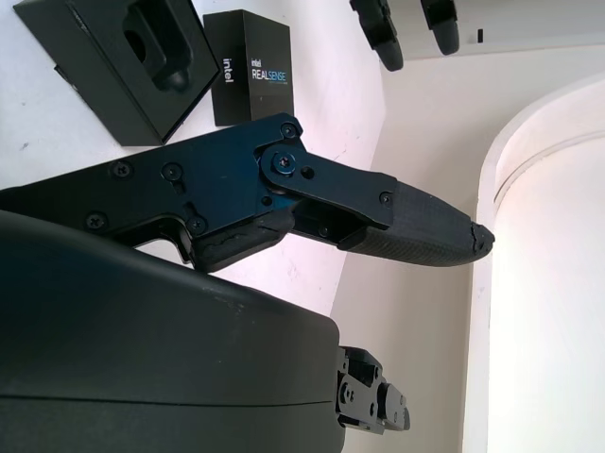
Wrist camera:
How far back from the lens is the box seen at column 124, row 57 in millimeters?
That's 196 mm.

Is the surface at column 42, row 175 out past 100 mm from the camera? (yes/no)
yes

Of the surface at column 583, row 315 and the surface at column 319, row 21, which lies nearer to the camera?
It looks like the surface at column 319, row 21 is nearer.

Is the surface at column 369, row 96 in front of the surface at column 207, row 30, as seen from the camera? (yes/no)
no

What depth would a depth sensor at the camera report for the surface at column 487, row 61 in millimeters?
Somewhere near 1388 mm.

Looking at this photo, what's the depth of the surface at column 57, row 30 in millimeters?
The surface at column 57, row 30 sits about 180 mm away.

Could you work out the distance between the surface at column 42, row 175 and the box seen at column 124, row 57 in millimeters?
My estimate is 77 mm.

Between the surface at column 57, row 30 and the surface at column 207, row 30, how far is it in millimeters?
They're about 144 mm apart.

